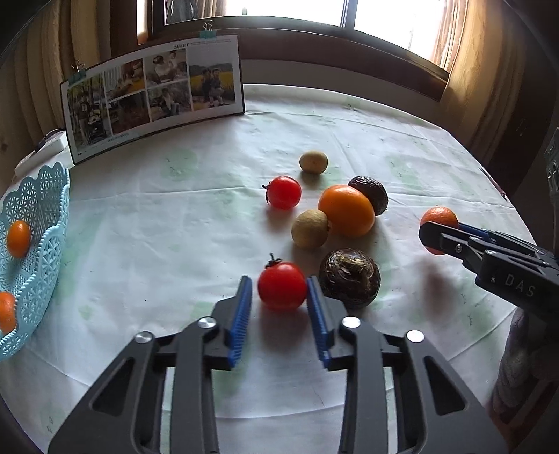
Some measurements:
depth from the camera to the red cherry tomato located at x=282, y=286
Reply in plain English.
The distance from the camera to the red cherry tomato located at x=282, y=286 is 11 cm.
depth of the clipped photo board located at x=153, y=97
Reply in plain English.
The distance from the camera to the clipped photo board located at x=153, y=97 is 23 cm.
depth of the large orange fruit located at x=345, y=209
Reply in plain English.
The distance from the camera to the large orange fruit located at x=345, y=209 is 15 cm.
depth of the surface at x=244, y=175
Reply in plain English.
The distance from the camera to the surface at x=244, y=175 is 20 cm.
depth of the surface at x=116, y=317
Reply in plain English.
The distance from the camera to the surface at x=116, y=317 is 10 cm.
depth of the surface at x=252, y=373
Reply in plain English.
The distance from the camera to the surface at x=252, y=373 is 10 cm.
